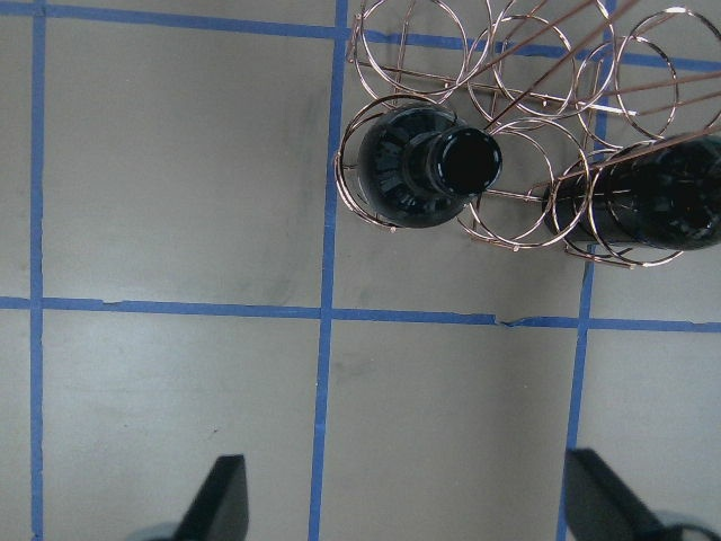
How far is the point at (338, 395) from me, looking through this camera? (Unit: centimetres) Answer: 46.9 centimetres
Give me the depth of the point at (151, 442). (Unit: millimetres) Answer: 458 millimetres
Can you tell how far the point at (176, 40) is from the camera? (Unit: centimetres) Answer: 42.7 centimetres
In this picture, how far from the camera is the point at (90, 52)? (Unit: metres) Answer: 0.422 metres
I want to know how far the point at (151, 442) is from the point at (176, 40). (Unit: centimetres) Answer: 34.4 centimetres
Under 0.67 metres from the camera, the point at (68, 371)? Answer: yes
